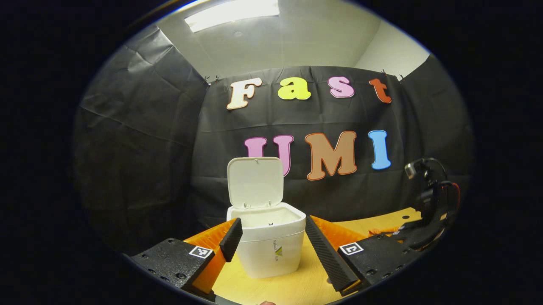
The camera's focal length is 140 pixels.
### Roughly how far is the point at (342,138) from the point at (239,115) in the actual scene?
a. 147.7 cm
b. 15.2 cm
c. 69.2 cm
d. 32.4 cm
c

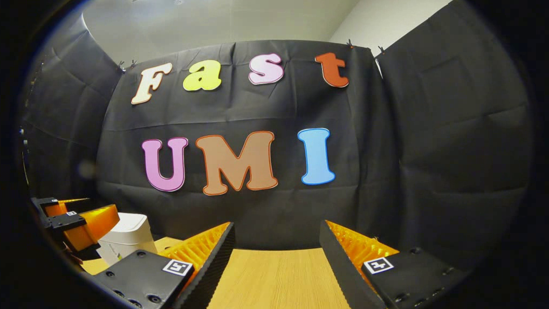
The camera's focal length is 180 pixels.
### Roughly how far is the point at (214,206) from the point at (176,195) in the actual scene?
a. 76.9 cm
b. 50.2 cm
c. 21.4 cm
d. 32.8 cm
c

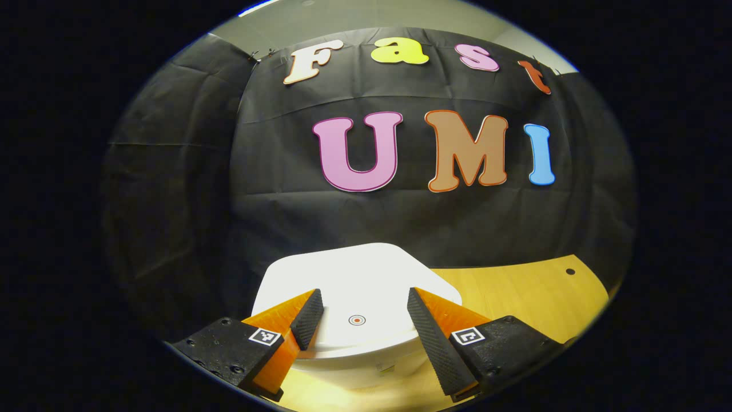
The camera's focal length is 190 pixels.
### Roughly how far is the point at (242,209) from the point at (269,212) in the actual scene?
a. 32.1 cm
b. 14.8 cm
b

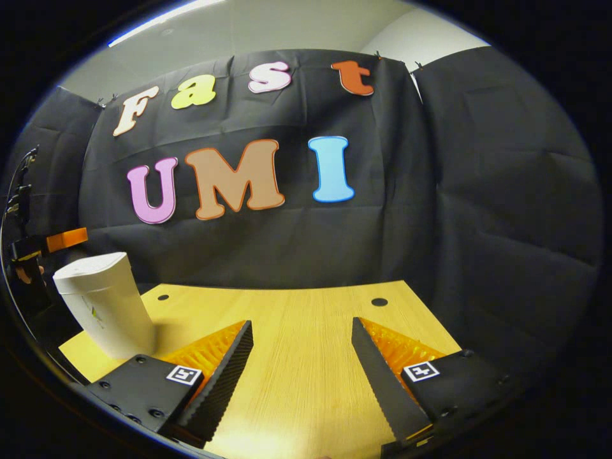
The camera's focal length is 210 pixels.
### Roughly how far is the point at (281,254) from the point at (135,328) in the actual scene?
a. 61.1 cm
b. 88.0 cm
a

